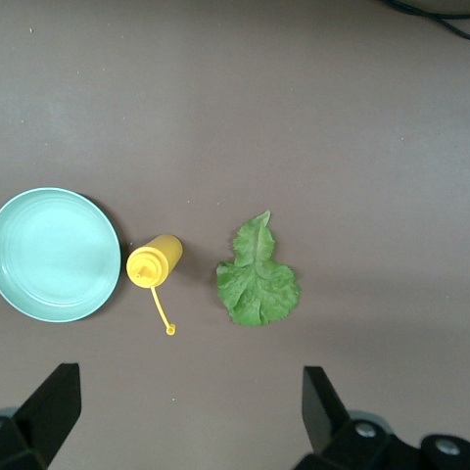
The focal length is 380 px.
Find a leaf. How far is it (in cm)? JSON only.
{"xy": [258, 288], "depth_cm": 55.9}
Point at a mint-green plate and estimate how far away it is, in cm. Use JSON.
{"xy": [53, 244], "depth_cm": 56.1}
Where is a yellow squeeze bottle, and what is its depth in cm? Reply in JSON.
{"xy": [151, 263], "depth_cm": 41.3}
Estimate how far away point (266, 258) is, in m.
0.550
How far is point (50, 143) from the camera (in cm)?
54.7
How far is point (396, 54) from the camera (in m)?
0.519
